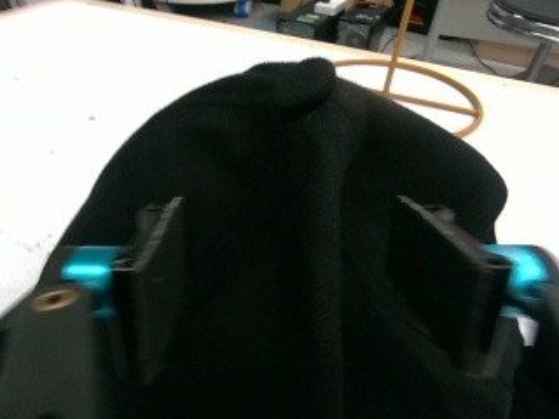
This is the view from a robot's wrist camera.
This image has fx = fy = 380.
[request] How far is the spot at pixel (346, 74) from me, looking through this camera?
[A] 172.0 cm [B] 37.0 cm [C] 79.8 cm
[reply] [B] 37.0 cm
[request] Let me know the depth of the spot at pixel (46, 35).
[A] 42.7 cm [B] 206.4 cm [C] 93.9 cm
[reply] [A] 42.7 cm
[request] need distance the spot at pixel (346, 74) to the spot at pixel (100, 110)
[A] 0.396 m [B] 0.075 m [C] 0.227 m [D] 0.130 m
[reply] [C] 0.227 m
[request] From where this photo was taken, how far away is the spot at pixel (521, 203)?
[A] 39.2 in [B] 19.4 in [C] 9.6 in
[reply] [C] 9.6 in
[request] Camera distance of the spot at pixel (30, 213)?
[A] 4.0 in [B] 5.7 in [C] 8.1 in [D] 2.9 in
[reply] [C] 8.1 in
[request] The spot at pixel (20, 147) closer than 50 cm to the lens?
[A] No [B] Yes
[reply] [B] Yes
